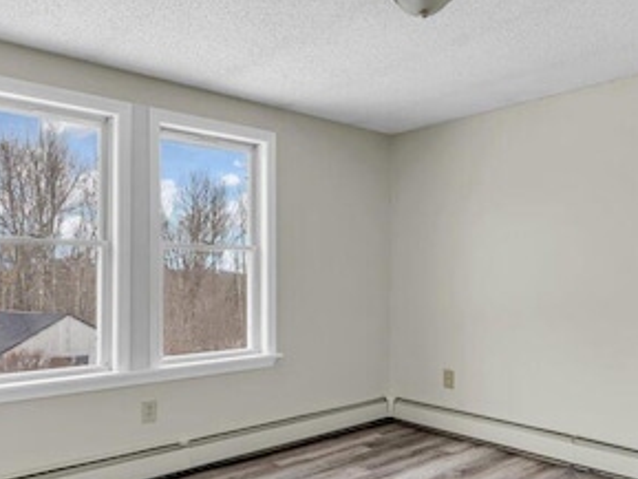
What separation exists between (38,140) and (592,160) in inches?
118

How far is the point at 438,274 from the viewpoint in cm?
424

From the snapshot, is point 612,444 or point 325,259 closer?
point 612,444

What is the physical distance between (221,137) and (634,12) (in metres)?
2.35

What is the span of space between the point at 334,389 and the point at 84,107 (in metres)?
2.38

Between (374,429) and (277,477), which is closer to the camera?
(277,477)

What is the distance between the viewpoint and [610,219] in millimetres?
3259

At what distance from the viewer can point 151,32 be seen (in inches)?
110

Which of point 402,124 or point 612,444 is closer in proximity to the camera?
point 612,444

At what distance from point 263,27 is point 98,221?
1.35 m

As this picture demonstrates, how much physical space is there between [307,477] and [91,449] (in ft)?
3.73

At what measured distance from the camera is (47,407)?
2.98 m

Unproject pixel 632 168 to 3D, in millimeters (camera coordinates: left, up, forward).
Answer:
(-1736, 385, 3173)

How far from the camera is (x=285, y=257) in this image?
3.99m

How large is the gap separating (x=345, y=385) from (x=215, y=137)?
6.32 ft

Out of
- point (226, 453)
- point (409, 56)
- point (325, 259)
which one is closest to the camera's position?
point (409, 56)

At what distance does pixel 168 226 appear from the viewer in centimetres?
354

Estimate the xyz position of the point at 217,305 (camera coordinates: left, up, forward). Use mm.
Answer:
(613, -421, 3743)

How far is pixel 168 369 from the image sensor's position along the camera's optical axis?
3358 mm

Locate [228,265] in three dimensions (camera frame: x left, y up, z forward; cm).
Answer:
(55, -18, 382)

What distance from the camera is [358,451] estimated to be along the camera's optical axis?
373 cm

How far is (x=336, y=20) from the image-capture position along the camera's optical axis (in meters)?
2.63

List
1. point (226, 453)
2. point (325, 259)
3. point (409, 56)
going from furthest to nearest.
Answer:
point (325, 259) → point (226, 453) → point (409, 56)
